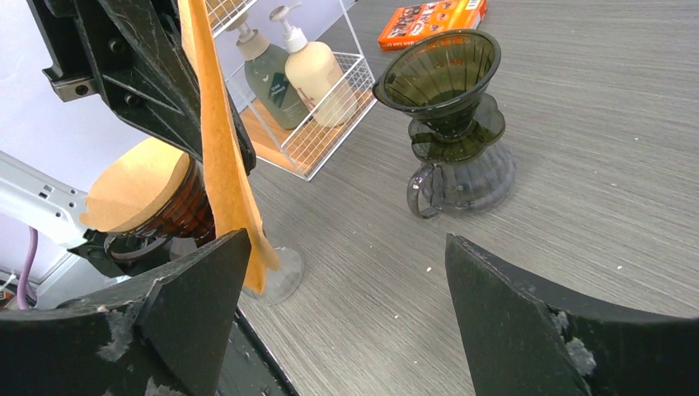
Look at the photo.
Keeping the dark green dripper visible while masking the brown paper coffee filter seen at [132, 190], from which side of the image should a card slide in: left or right?

left

If the brown paper coffee filter were shoved to the right across the picture, would it head toward the edge or the middle?

the middle

